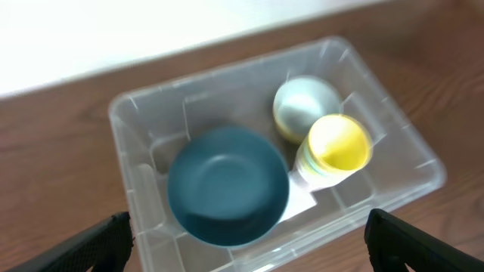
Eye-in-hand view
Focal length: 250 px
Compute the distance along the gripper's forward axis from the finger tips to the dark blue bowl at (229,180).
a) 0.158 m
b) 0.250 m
b)

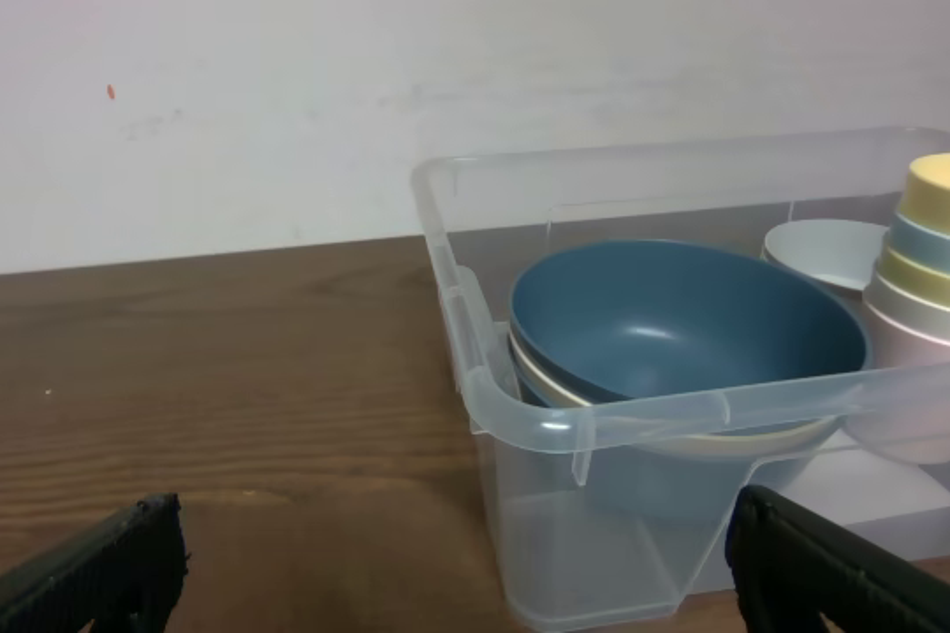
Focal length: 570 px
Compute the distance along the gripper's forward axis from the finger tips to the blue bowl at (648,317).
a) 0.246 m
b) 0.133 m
a)

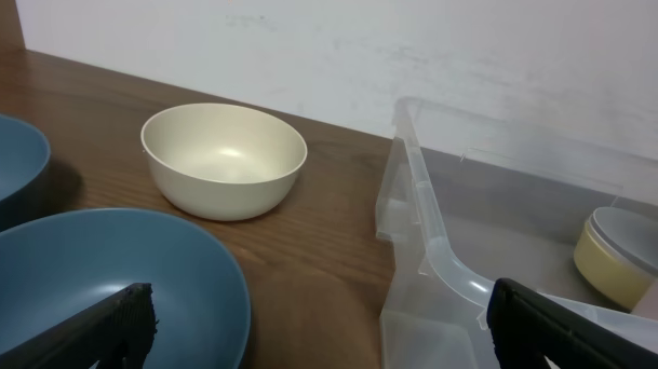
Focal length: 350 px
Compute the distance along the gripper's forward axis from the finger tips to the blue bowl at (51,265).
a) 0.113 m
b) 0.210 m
a)

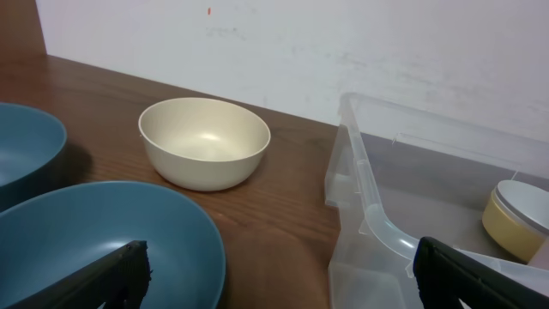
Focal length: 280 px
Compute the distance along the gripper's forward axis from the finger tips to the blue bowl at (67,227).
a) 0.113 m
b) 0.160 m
a)

